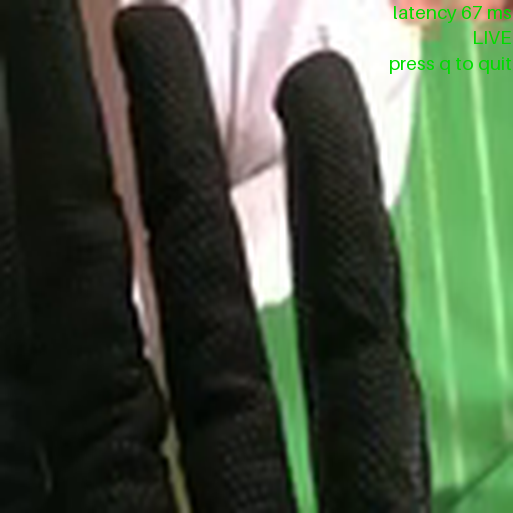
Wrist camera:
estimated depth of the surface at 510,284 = 1.48 metres
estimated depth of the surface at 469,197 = 1.46 metres
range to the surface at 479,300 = 1.48 metres
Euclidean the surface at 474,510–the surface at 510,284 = 0.33 metres
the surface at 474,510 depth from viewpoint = 1.51 metres
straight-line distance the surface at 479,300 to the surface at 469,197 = 0.15 metres
